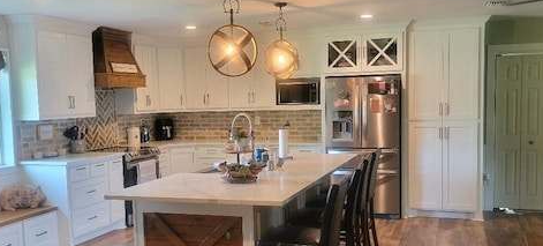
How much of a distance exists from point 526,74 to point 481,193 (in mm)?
1591

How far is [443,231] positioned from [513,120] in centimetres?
186

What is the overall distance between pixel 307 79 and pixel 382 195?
5.91 ft

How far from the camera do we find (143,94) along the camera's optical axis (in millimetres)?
6757

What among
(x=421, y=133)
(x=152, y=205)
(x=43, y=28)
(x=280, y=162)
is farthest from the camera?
(x=421, y=133)

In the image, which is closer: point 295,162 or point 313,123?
point 295,162

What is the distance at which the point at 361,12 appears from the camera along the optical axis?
5.33 metres

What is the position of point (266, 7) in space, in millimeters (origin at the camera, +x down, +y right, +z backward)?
(-1118, -46, -4952)

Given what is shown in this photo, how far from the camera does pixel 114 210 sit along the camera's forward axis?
19.0ft

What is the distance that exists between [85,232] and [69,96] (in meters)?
1.49

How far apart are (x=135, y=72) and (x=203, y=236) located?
3674mm

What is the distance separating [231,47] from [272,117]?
3.53 m

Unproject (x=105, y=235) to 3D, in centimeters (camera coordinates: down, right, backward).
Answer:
(126, -187, -565)

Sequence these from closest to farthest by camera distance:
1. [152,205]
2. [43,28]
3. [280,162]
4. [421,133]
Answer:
[152,205]
[280,162]
[43,28]
[421,133]

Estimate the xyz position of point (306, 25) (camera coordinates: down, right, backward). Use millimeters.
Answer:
(-1199, 427, -6328)

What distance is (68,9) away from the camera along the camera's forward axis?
4.82m

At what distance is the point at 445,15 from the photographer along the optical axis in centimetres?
570

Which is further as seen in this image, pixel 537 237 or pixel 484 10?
pixel 484 10

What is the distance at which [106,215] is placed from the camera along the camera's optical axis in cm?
566

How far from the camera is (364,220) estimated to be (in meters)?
4.44

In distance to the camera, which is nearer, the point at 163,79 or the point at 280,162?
the point at 280,162

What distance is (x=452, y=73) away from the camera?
19.7ft

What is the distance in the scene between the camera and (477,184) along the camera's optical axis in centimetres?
599
